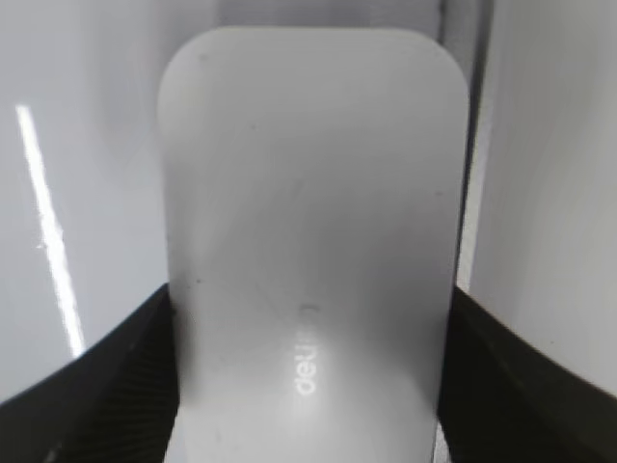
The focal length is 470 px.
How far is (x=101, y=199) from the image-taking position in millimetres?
164

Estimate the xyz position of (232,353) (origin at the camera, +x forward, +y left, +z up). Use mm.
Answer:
(107, 17, -31)

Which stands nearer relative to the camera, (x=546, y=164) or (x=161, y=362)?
(x=161, y=362)

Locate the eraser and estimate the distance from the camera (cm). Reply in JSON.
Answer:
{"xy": [308, 193], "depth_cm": 9.8}

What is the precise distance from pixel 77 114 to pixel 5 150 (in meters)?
0.030

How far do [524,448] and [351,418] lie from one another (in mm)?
48

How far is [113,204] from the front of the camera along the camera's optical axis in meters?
0.164

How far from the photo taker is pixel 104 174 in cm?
16.1

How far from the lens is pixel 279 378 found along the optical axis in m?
0.108

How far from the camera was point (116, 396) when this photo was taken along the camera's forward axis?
0.244 feet

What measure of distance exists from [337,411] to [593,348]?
0.125 meters

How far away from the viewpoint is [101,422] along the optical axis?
0.226 feet

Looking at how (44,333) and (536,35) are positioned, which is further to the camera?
(44,333)

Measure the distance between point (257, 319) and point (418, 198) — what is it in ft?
0.143

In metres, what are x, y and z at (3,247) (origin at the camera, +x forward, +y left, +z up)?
(0.173, 0.111, -0.012)

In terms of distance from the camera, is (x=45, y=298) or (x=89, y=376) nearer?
(x=89, y=376)

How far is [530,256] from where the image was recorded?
0.556ft

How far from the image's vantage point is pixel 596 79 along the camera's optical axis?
0.147 metres
